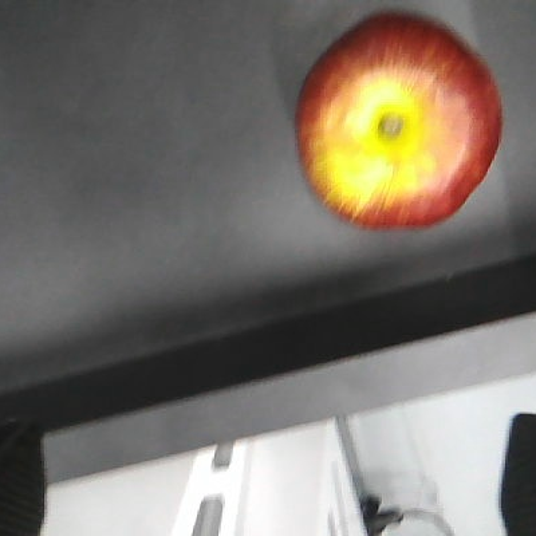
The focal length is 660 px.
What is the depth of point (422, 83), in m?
0.209
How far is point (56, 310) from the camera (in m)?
0.313
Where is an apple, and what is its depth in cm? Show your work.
Location: (399, 119)
Opposite edges: (318, 62), (475, 188)
Size in pixels = √((475 − 318)² + (188 − 62)²) = 201 px
True size ≈ 6.7 cm
Distance = focal length × true size / size in pixels = 660 × 6.7 / 201 = 22.0 cm
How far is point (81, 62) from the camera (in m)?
0.280
